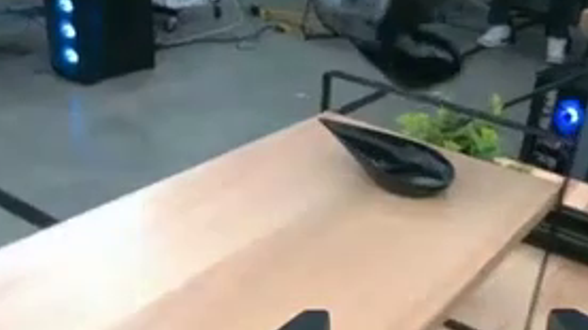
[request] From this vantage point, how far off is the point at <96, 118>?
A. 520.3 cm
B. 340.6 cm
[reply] B
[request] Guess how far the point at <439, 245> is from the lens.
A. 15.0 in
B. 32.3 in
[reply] A
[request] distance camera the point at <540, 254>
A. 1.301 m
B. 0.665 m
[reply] B
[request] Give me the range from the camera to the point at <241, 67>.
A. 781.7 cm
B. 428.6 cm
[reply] B
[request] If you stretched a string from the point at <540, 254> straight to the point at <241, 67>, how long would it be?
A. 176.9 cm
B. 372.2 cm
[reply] B
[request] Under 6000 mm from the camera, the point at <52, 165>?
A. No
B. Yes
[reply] B
